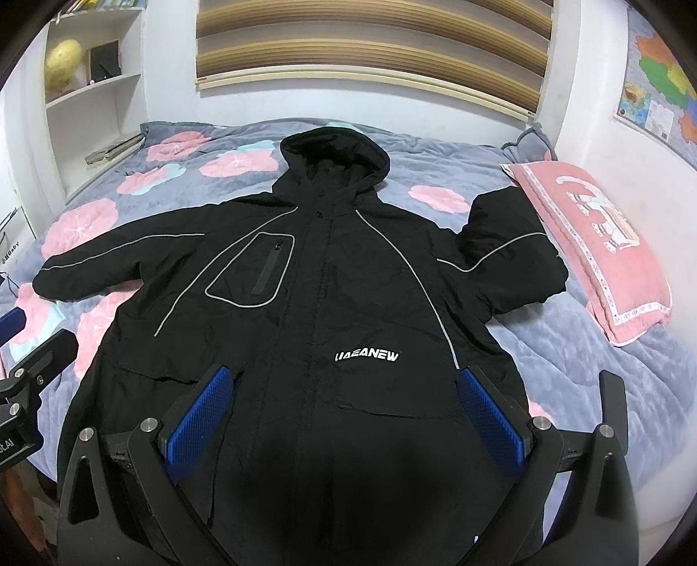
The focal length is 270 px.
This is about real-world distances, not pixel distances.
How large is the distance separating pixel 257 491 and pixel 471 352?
0.279m

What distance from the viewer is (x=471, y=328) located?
12.36 inches

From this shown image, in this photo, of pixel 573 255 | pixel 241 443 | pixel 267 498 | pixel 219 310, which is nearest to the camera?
pixel 267 498

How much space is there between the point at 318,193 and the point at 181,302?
1.120 ft

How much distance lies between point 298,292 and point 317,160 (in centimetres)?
42.2

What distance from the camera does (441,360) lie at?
0.287m

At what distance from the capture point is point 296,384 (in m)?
0.256

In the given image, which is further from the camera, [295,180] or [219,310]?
[295,180]

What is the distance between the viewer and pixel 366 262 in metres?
0.408

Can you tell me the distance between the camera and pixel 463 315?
0.328 metres

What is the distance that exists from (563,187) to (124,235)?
1.110m

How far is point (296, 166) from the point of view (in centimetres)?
56.7

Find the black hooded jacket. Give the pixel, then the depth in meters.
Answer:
(321, 313), 0.332 meters

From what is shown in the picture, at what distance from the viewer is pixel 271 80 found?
754 millimetres

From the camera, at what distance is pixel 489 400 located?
82 mm

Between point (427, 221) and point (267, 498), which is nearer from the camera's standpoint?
point (267, 498)

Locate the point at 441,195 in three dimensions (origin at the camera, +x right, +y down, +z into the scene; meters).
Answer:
(0.237, -0.237, 0.619)

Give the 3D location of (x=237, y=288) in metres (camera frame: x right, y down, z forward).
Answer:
(-0.149, -0.001, 0.347)
